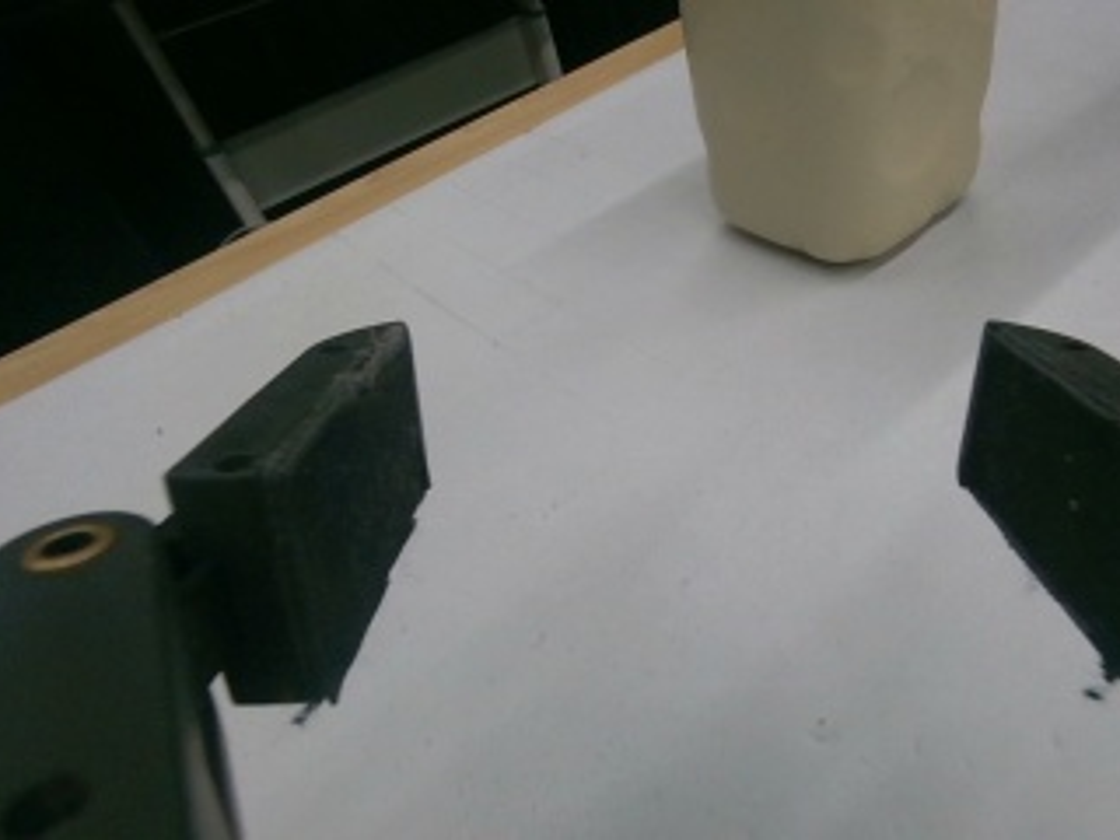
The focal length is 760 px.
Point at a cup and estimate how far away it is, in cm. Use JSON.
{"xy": [841, 120], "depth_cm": 22.7}
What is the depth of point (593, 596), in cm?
19.1
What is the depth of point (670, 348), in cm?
25.7
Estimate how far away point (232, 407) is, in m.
0.279
